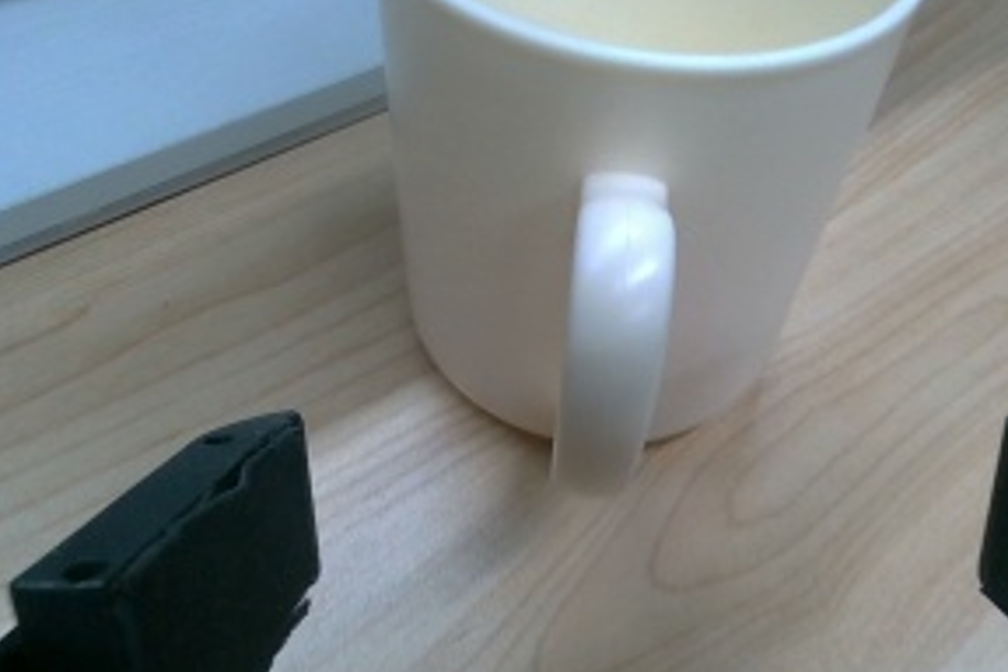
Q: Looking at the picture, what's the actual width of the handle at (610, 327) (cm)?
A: It's about 1.2 centimetres across.
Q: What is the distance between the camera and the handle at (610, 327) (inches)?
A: Maybe 3.4 inches.
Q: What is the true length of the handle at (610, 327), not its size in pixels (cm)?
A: Roughly 4.2 centimetres.
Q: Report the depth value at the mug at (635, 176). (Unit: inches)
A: 3.9 inches.
